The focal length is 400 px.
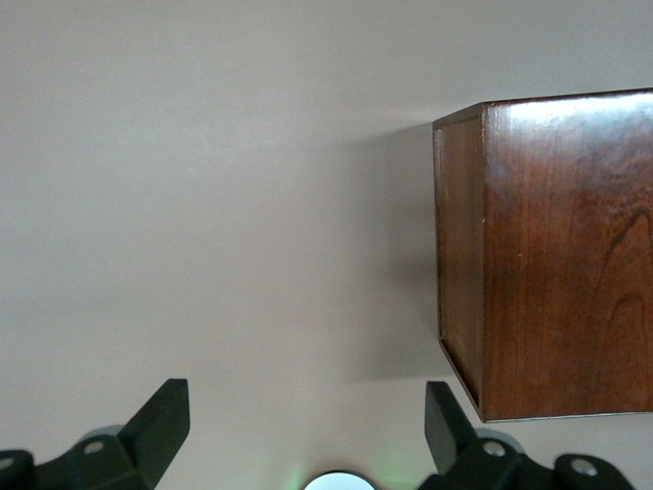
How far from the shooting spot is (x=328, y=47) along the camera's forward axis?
570mm

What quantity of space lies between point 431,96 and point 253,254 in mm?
355

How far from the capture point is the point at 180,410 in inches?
5.70

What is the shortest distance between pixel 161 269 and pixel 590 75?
0.701 meters

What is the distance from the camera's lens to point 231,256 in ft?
2.091

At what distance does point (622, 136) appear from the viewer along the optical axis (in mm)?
379

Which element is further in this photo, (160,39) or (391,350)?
(391,350)

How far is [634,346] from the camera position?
1.383ft

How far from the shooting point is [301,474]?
2.347 ft

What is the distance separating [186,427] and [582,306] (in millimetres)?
412

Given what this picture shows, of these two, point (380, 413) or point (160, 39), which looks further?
point (380, 413)

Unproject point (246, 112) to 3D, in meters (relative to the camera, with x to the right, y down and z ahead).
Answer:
(-0.116, -0.193, 0.592)

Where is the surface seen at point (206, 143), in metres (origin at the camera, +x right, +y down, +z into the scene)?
(-0.179, -0.152, 0.603)

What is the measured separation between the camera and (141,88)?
23.25 inches

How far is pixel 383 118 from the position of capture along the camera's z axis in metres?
0.586

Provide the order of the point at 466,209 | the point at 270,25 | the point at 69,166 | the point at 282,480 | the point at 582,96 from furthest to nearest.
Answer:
the point at 282,480
the point at 69,166
the point at 270,25
the point at 466,209
the point at 582,96

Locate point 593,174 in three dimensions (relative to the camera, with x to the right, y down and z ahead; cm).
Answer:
(26.0, -6.9, 38.7)

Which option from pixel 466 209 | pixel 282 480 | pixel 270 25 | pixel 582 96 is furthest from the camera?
pixel 282 480

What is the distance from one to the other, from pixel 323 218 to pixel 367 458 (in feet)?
1.416

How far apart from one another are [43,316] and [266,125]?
489mm

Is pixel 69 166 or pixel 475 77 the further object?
pixel 69 166

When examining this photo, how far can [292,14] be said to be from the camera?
0.563m

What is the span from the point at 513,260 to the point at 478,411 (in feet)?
0.602
